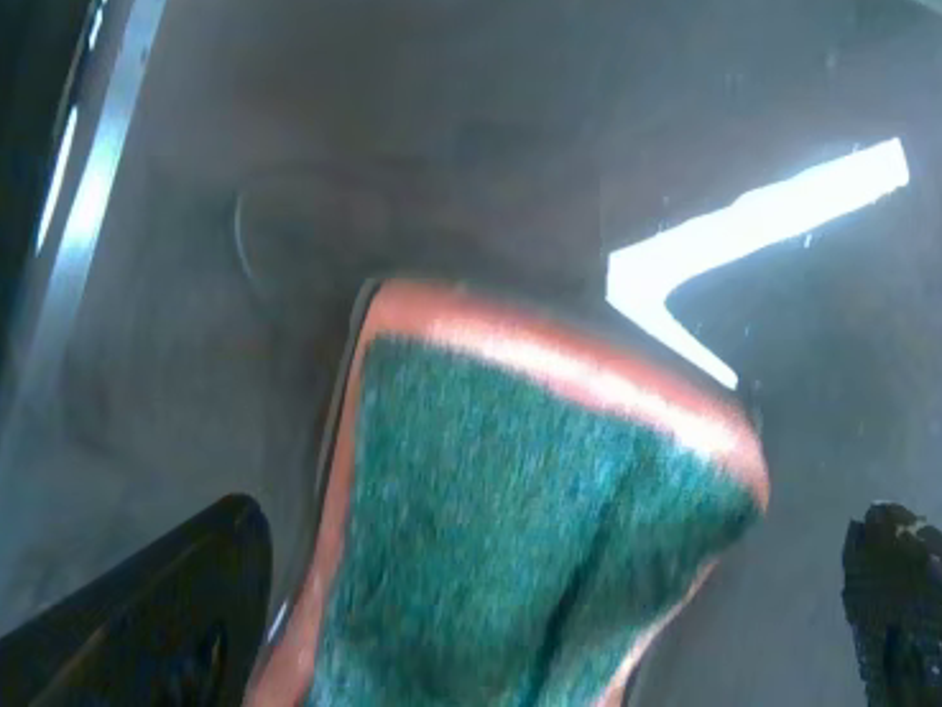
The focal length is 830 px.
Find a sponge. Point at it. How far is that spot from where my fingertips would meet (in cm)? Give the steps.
Where the fingertips would meet: pixel (552, 543), depth ≈ 9.5 cm
Sponge: pixel (550, 478), depth ≈ 9.3 cm
Forward = object depth - fingertip depth = 9.3 - 9.5 = -0.2 cm
Right of the fingertips ≈ 0.0 cm
Down from the fingertips ≈ -0.8 cm
Total distance = √(forward² + right² + down²) = √((-0.2)² + 0.0² + (-0.8)²) = 0.8 cm
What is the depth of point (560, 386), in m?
0.09
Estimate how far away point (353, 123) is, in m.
0.12
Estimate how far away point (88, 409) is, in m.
0.12
